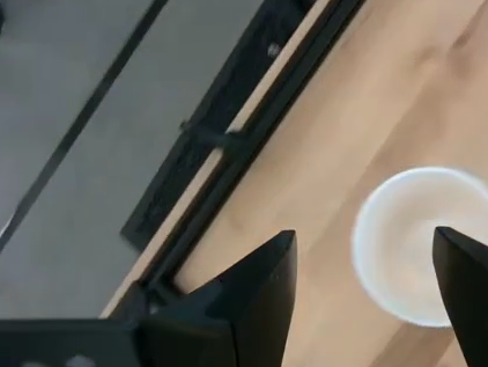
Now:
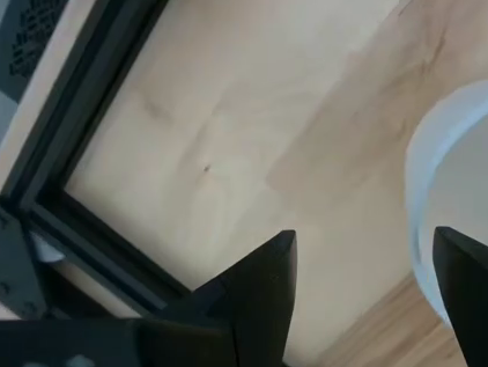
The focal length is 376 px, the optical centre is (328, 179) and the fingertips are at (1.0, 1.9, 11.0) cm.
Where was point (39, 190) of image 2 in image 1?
[160, 276]
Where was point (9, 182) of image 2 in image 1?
[145, 271]
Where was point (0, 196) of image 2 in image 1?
[139, 279]
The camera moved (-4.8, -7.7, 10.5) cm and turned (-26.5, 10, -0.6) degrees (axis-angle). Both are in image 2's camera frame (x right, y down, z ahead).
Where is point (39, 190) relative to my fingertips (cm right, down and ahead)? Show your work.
Match in image 1: (160, 276)
Lens distortion: small
Corrected for the turn = (160, 276) rotated by (26.5, -10, 0.6) degrees = (75, 97)
Disparity in y = 97 - 190 = -93 px
Pixels from centre = 97 - 179 = -82 px
Depth = (focal length * move down - pixels from centre * move ahead) / disparity = (376 * (-7.7) - (-82) * 10.5) / (-93) = (-2895.2 - (-861)) / (-93) = -2034.2 / (-93) = 21.9 cm
Right of the camera: about -17.1 cm
Down from the camera: about 0.6 cm
From the fingertips = (right, down, depth) - fingertips = (-17.1, 0.6, 21.9) - (1.0, 1.9, 11.0) = (-18.1, -1.3, 10.9) cm
Between the fingers? no
